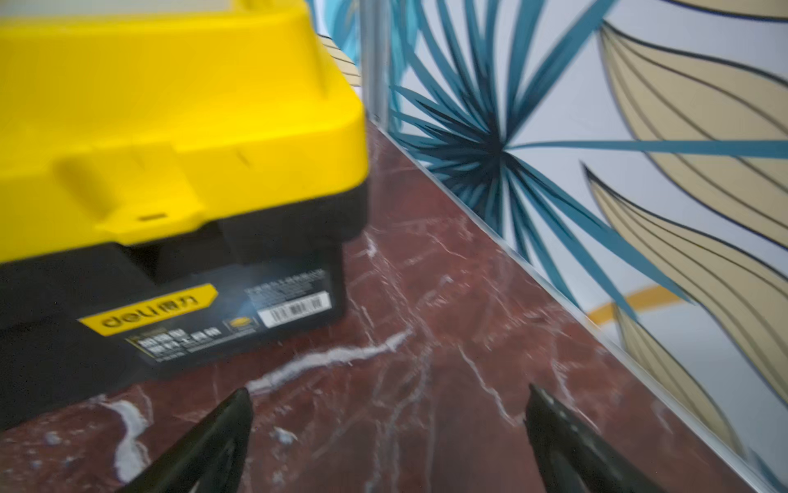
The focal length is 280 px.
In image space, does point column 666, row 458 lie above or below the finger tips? below
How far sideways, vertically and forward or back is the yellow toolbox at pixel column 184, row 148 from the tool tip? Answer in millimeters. 61 to the left, 74 up, 22 forward
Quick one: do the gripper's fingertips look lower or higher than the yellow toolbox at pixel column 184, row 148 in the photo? lower
